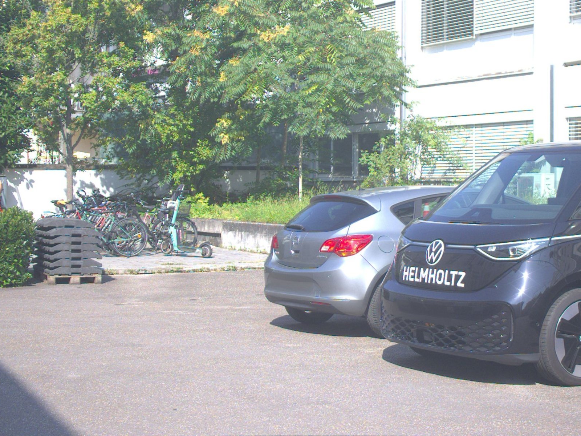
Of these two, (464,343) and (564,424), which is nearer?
(564,424)

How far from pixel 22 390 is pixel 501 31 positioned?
763 inches

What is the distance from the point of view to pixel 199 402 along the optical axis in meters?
8.69

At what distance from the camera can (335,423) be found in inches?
318

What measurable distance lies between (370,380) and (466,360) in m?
0.86

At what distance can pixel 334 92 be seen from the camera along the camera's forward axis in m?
25.4

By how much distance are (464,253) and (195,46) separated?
18478mm

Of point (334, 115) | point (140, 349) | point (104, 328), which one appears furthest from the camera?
point (334, 115)

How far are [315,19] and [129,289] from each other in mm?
11084

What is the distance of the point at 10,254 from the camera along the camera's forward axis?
58.4 feet

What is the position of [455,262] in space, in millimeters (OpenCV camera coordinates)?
(1288, 349, 9694)

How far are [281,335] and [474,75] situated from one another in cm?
1629

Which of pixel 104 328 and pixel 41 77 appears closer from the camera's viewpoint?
pixel 104 328

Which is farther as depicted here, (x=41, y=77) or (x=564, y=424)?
(x=41, y=77)

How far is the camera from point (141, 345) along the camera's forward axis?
38.2 ft

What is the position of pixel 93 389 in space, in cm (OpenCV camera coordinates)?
(-145, 125, 915)

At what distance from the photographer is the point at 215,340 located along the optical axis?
12010mm

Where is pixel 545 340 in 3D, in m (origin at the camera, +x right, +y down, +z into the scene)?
(1.86, 0.88, 9.02)

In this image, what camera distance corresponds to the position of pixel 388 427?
7949mm

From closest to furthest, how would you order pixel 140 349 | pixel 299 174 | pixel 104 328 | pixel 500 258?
pixel 500 258 → pixel 140 349 → pixel 104 328 → pixel 299 174

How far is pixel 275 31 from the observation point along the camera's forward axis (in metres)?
26.8

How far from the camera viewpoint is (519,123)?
26.1 m

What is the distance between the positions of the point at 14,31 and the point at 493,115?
485 inches
